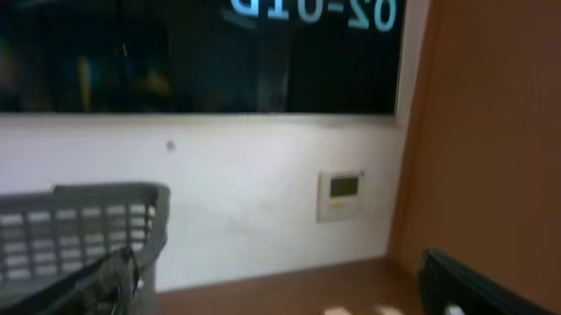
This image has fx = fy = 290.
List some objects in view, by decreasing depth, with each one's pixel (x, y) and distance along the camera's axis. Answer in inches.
- white wall thermostat: [340, 194], 28.4 in
- dark window: [69, 56], 20.7 in
- gray plastic basket: [46, 238], 18.1 in

